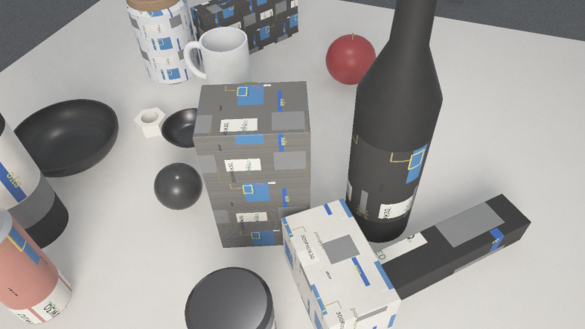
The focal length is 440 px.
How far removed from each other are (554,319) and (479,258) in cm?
8.8

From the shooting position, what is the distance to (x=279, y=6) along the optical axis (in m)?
0.738

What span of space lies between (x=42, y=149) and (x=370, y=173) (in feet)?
1.500

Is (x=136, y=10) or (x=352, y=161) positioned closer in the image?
(x=352, y=161)

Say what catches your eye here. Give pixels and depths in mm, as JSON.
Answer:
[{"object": "bottle", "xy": [395, 117], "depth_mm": 361}, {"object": "bowl", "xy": [68, 136], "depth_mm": 628}, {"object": "mug", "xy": [222, 62], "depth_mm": 612}, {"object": "jar", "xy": [161, 28], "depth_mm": 631}]

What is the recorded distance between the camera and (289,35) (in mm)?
790

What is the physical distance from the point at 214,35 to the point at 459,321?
496 mm

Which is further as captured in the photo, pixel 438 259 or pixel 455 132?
pixel 455 132

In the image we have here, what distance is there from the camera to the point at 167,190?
19.73 inches

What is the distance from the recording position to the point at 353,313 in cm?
36.6

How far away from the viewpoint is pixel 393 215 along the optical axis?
461mm

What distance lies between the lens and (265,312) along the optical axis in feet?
1.058

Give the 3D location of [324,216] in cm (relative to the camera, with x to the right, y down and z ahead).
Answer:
(3.2, 5.1, 43.4)

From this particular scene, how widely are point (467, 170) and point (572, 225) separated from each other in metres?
0.133

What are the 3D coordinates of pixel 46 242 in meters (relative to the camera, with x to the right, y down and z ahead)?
(-0.281, 0.089, 0.508)

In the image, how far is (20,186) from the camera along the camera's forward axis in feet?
1.478

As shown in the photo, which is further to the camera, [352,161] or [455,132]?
[455,132]

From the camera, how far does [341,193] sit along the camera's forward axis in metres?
0.550
